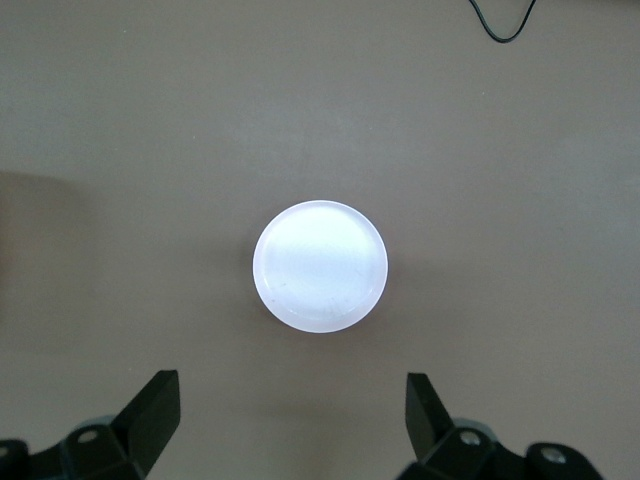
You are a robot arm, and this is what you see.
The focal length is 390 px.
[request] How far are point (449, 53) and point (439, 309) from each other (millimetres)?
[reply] 354
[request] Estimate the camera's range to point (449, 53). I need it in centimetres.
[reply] 51.6
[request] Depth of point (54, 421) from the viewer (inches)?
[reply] 22.7
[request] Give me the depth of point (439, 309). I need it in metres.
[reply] 0.560
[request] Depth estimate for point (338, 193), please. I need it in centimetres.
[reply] 53.8
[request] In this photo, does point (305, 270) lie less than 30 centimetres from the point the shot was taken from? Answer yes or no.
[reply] No
